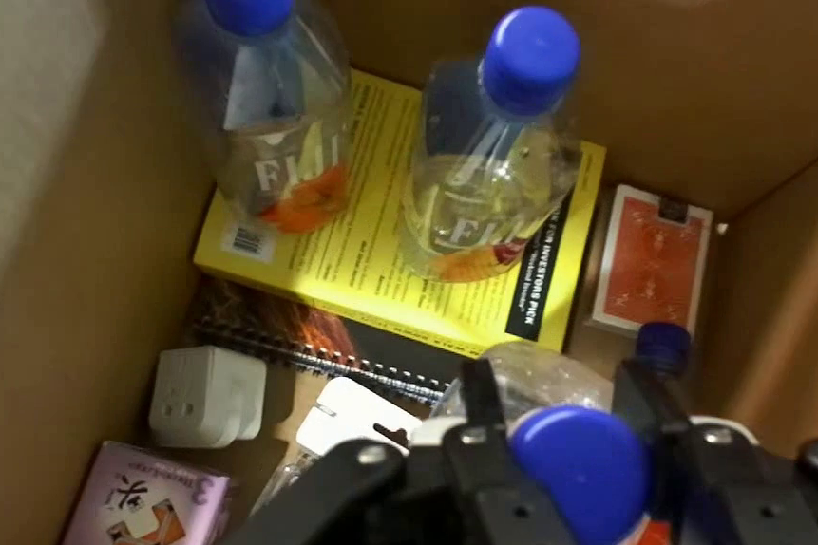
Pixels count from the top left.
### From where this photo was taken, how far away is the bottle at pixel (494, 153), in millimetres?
That's 252 millimeters.

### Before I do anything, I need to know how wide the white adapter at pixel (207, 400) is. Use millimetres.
About 57 millimeters.

